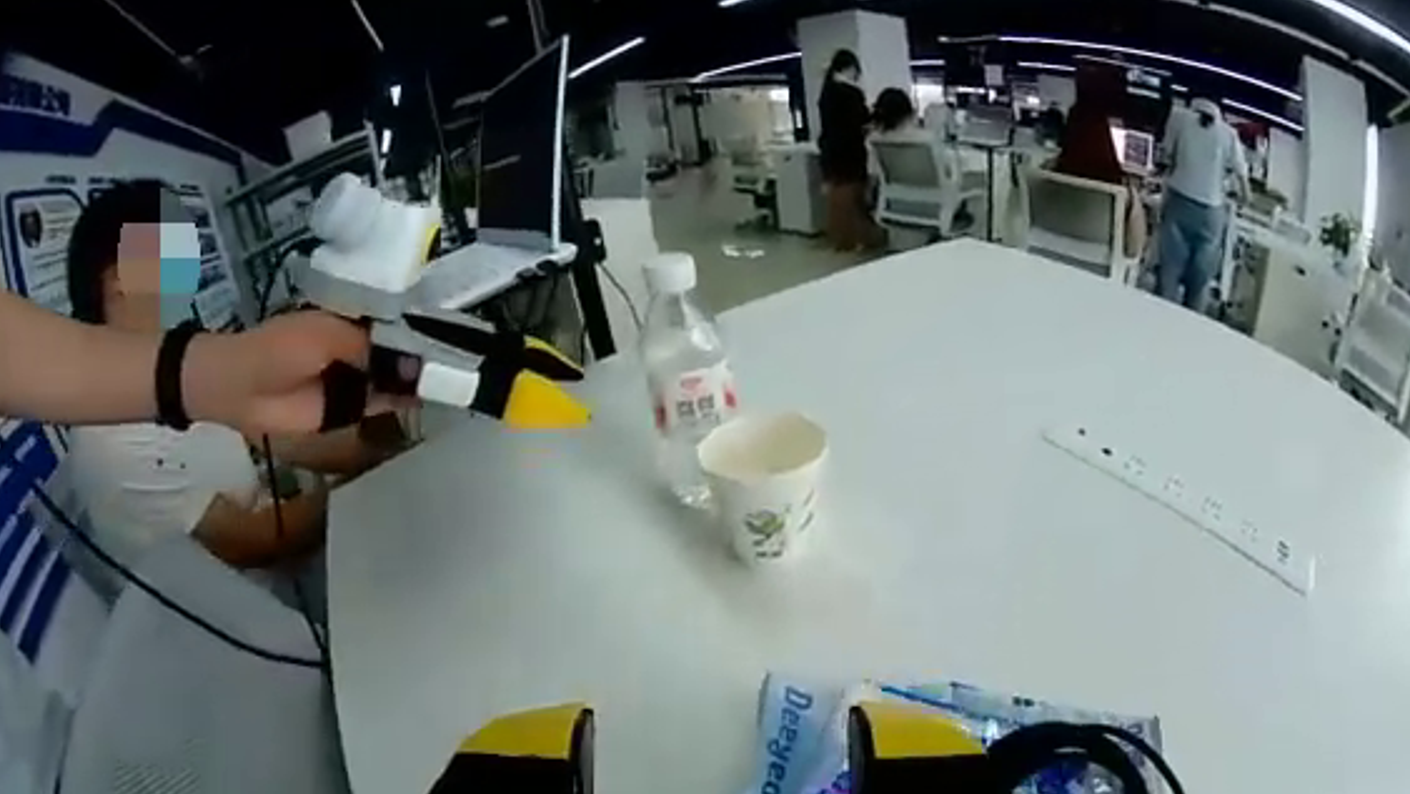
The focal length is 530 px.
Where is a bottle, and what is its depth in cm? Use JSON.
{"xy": [689, 381], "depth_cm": 31.6}
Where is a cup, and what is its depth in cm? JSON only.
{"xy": [762, 512], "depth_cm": 29.1}
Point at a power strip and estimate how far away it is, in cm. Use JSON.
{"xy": [1090, 449], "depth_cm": 36.0}
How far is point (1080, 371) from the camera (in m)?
0.460
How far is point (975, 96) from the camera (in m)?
2.406
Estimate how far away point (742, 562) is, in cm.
33.3
